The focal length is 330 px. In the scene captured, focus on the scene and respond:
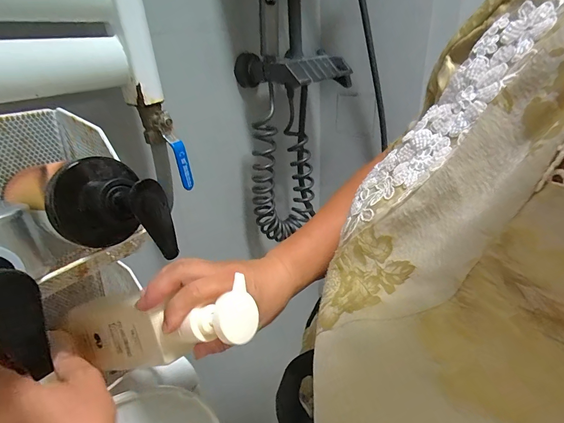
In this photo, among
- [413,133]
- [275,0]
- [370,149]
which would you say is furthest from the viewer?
[370,149]

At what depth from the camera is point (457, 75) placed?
23.0cm

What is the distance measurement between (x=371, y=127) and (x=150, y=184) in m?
0.797

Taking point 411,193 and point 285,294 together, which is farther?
point 285,294

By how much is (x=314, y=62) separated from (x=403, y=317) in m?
0.534

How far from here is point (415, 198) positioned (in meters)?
0.200

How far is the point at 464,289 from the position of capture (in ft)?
0.518

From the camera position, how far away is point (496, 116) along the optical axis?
0.575 ft

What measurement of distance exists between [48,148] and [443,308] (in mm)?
379

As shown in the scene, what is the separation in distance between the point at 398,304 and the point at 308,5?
0.777 m

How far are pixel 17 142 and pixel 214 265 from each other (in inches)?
8.72

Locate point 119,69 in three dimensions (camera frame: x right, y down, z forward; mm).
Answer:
(-182, -160, 370)

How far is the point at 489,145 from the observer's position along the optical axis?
17.6 centimetres

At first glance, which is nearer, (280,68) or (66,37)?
(66,37)

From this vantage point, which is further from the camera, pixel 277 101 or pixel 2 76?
pixel 277 101

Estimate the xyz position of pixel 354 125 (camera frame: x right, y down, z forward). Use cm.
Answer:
(19.6, -23.3, 89.6)

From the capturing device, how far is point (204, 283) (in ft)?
0.923

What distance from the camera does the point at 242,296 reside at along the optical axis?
0.267 meters

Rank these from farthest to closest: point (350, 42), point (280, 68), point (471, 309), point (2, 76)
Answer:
point (350, 42) → point (280, 68) → point (2, 76) → point (471, 309)

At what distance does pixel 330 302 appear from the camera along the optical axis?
22.1 centimetres

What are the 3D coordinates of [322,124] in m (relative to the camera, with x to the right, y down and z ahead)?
(0.107, -0.230, 0.871)

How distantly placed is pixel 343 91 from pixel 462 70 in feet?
2.082

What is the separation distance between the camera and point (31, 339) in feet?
0.500
